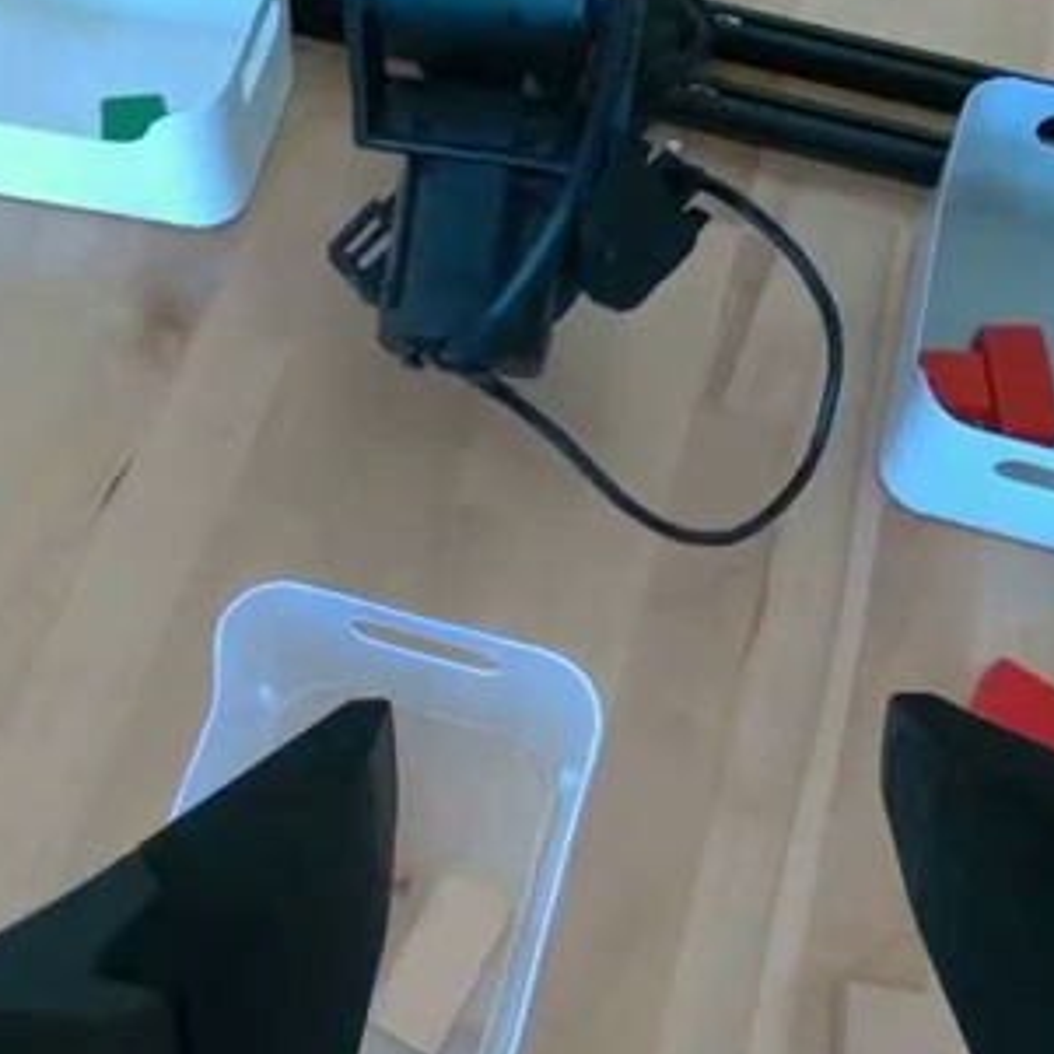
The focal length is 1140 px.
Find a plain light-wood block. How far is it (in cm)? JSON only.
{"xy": [460, 919], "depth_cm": 42.3}
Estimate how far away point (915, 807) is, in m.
0.098
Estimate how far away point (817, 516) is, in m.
0.515
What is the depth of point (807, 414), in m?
0.536
